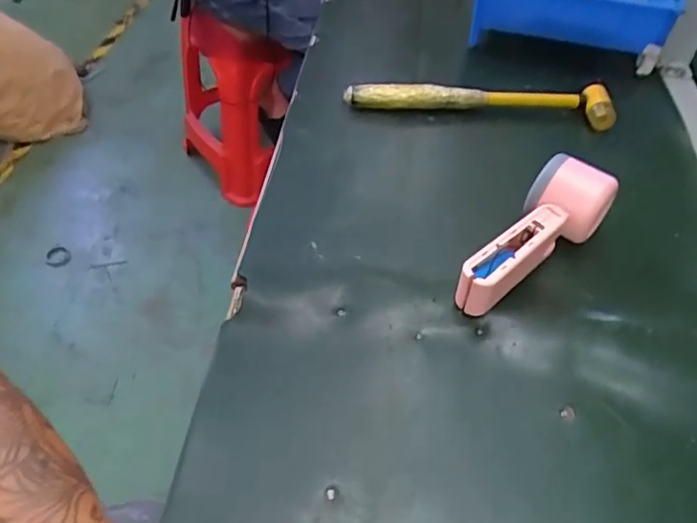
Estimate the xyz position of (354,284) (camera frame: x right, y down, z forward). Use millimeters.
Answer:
(5, 17, 446)

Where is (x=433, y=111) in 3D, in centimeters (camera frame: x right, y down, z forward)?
(8.4, -14.8, 56.9)

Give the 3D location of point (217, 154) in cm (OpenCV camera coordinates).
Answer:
(-32.0, -26.1, 140.8)

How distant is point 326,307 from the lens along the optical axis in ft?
1.401

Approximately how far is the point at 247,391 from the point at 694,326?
324 mm

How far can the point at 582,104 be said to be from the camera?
569 mm

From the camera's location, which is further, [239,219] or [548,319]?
[239,219]

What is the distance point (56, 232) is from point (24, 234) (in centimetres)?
8.1

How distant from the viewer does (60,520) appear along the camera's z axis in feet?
0.875

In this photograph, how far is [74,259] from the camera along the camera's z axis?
4.405 feet

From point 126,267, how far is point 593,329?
3.745ft

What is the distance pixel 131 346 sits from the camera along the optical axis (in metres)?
1.227

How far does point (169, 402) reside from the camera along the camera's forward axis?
114.1 cm

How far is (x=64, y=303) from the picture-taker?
4.167ft

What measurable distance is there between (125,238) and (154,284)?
5.86 inches

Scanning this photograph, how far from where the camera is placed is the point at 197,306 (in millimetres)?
1243

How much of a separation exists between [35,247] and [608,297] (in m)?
1.310

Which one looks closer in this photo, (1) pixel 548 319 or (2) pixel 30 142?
(1) pixel 548 319

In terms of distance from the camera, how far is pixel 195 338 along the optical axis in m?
1.208

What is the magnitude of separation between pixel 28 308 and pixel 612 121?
1.226 metres

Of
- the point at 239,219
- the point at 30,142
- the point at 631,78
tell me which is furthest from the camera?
the point at 30,142

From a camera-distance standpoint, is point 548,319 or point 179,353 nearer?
point 548,319

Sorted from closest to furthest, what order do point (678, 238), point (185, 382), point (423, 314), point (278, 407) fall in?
point (278, 407), point (423, 314), point (678, 238), point (185, 382)
